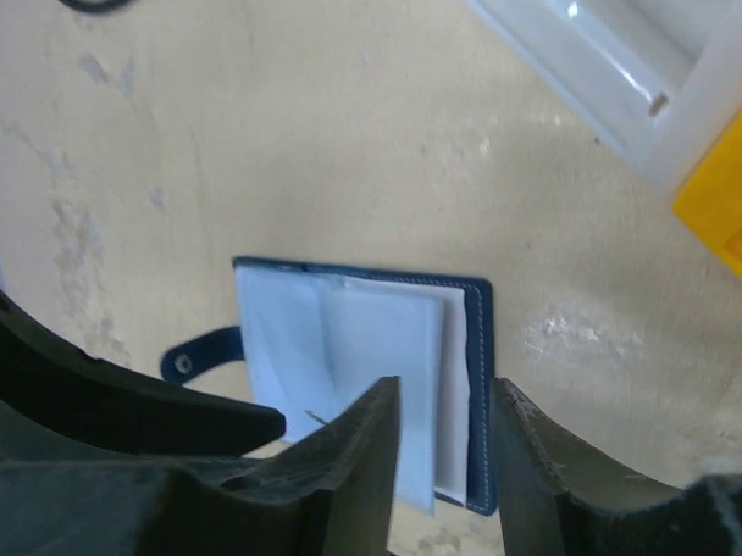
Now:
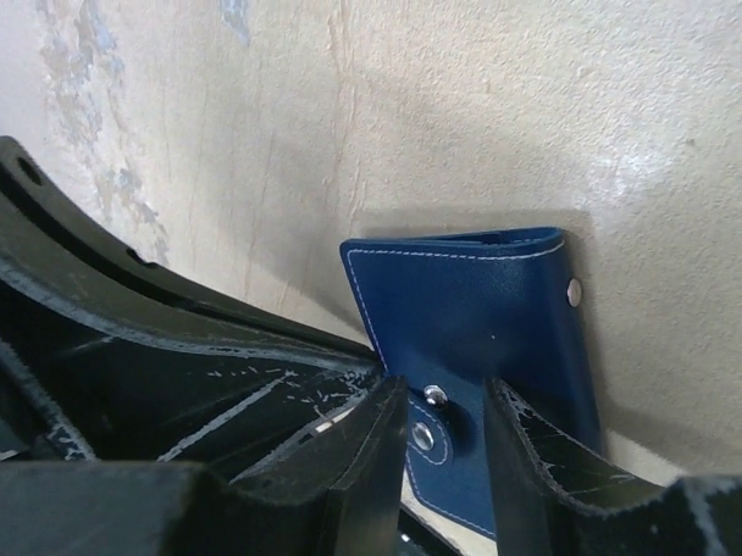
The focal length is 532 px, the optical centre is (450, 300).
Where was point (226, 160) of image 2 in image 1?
[160, 284]
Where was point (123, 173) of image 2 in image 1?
[102, 323]
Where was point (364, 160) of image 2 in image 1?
[221, 253]
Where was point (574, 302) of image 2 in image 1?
moved
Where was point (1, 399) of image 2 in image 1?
moved
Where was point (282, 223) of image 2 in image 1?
[191, 311]
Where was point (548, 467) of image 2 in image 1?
on the gripper
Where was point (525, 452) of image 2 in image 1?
on the gripper
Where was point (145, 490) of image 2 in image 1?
on the gripper
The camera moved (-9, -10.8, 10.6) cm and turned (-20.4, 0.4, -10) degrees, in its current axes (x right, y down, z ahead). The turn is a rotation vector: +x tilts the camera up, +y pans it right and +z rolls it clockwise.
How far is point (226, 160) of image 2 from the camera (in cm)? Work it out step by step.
Match in image 1: (160, 284)
Lens distortion: small
With the camera's turn undone = (160, 284) rotated by (20.4, -0.4, 10) degrees = (152, 26)
Parallax in y = 26 − 160 = -134 px
Pixels from centre = 26 − 300 = -274 px
Depth = (focal length × move down − pixels from centre × move ahead) ÷ parallax = (532 × (-10.8) − (-274) × 10.6) ÷ (-134) = (-5745.6 − (-2904.4)) ÷ (-134) = -2841.2 ÷ (-134) = 21.2 cm
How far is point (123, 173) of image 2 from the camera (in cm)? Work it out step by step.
Match in image 1: (102, 323)
Lens distortion: small
With the camera's turn undone = (102, 323) rotated by (20.4, -0.4, 10) degrees = (90, 60)
Parallax in y = 60 − 173 = -113 px
Pixels from centre = 60 − 300 = -240 px
Depth = (focal length × move down − pixels from centre × move ahead) ÷ parallax = (532 × (-10.8) − (-240) × 10.6) ÷ (-113) = (-5745.6 − (-2544)) ÷ (-113) = -3201.6 ÷ (-113) = 28.3 cm
